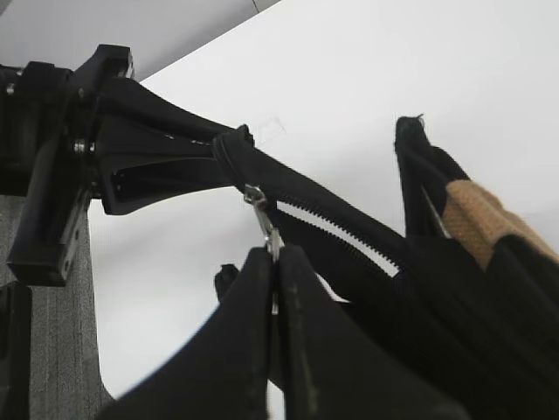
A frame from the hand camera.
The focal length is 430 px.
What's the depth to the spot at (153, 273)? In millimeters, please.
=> 414
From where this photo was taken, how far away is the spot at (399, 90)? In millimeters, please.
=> 409
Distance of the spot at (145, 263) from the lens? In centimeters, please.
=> 42.4
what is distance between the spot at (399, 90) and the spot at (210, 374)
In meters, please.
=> 0.386
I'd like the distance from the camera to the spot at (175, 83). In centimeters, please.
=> 56.4
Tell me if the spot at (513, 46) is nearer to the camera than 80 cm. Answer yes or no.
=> Yes.
